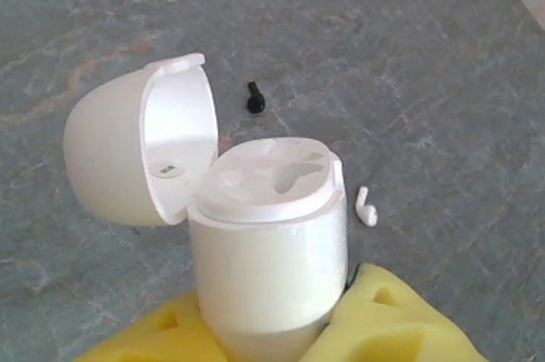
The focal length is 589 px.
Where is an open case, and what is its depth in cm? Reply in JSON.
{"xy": [268, 247], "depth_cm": 7.0}
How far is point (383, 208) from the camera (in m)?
0.46
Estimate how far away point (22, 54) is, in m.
0.40
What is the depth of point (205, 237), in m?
0.07
